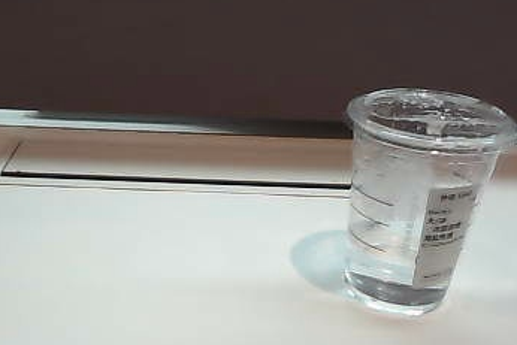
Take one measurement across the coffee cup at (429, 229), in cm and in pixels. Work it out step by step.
Physical span ≈ 13.8 cm
Opposite edges: (428, 311), (432, 92)
Apparent span = √((432 - 428)² + (311 - 92)²) = 219 px
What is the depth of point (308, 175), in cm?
64.2
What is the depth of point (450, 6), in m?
0.653
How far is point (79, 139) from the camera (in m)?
0.711
